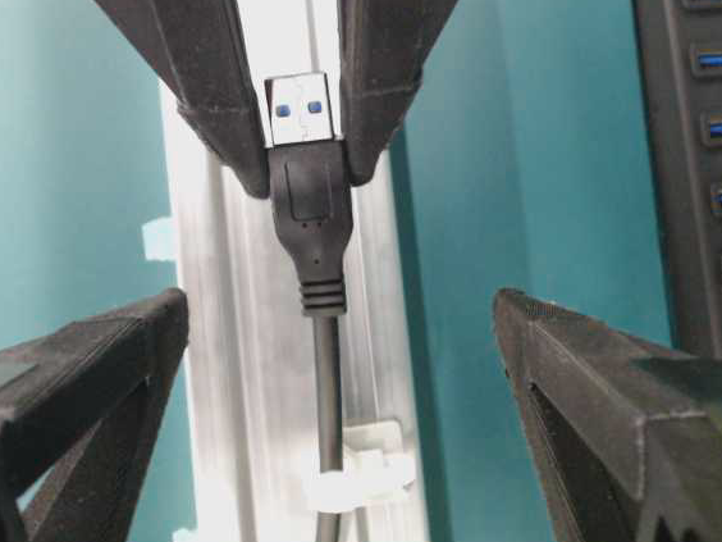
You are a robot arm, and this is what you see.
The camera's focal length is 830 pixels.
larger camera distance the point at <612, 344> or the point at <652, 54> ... The point at <652, 54>.
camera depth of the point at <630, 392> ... 9.2 centimeters.
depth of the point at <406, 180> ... 25.5 centimeters.
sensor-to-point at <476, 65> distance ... 26.1 centimeters.
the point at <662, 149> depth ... 25.9 centimeters.
